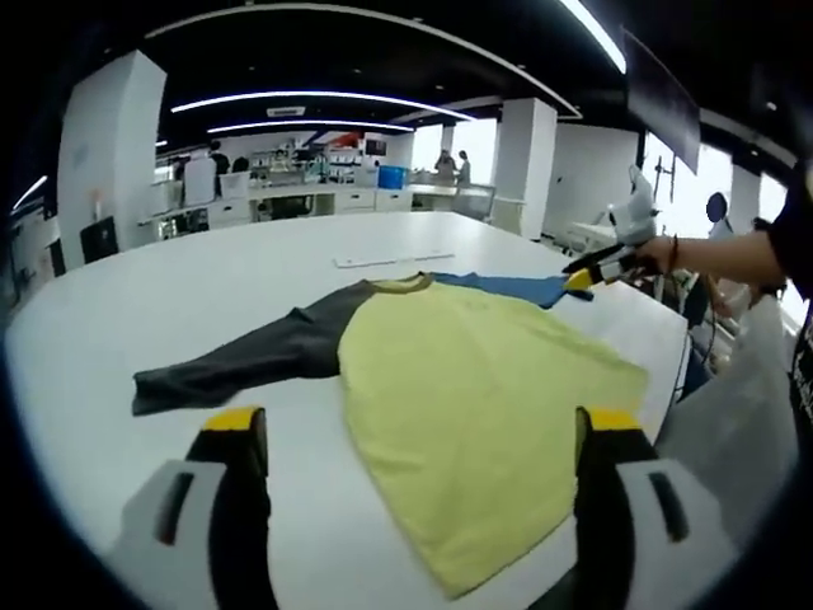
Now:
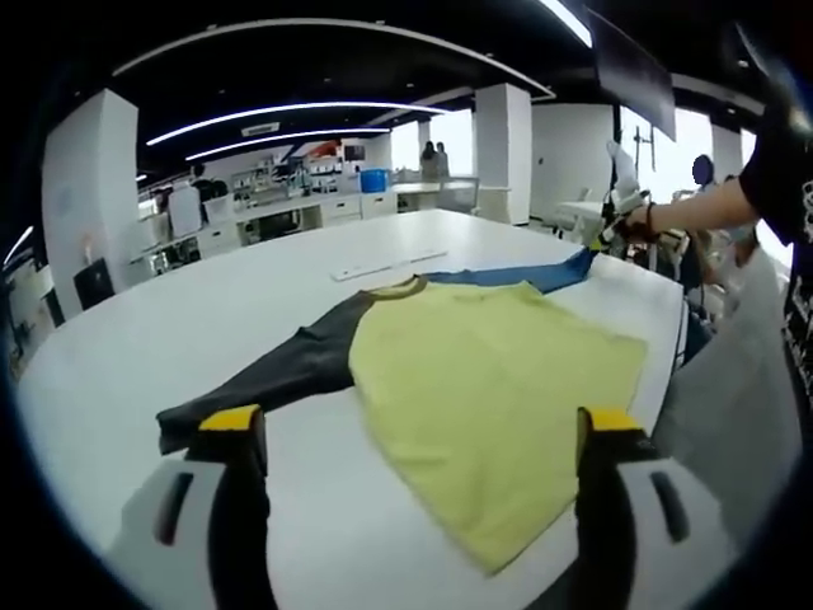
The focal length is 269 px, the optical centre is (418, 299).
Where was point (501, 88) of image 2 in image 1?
[529, 102]
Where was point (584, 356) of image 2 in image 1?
[582, 377]
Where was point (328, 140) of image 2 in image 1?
[351, 131]
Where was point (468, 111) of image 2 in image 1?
[493, 120]
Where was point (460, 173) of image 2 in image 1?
[478, 181]
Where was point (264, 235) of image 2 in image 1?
[275, 216]
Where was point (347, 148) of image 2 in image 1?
[369, 141]
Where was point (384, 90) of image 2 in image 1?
[412, 89]
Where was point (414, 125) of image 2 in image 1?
[439, 128]
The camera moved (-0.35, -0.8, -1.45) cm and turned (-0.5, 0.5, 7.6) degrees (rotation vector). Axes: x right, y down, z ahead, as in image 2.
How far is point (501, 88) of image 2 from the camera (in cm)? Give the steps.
Match in image 1: (529, 102)
Lens distortion: too large to triangulate
Depth by eye ≈ 348.5 cm
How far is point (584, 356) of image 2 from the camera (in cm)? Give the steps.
Match in image 1: (582, 377)
Lens distortion: too large to triangulate
Depth by eye ≈ 30.5 cm
